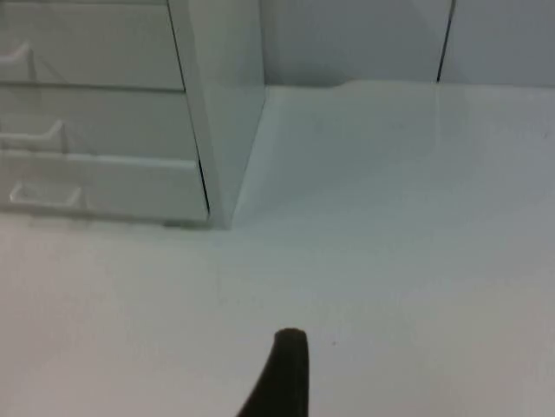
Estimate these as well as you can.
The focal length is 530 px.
Taking the spot at pixel (x=39, y=12) as the reference, how far behind it is the spot at pixel (x=473, y=101) in depth?
(a) 23.3 inches
(b) 3.0 inches
(c) 11.8 inches
(d) 6.0 inches
-> c
farther from camera: the spot at pixel (x=391, y=355) than the spot at pixel (x=21, y=254)?
(a) Yes
(b) No
-> b
What's the depth of the spot at pixel (x=95, y=118) in this frame?
(a) 18.5 inches
(b) 4.7 inches
(c) 9.4 inches
(d) 36.7 inches
-> a
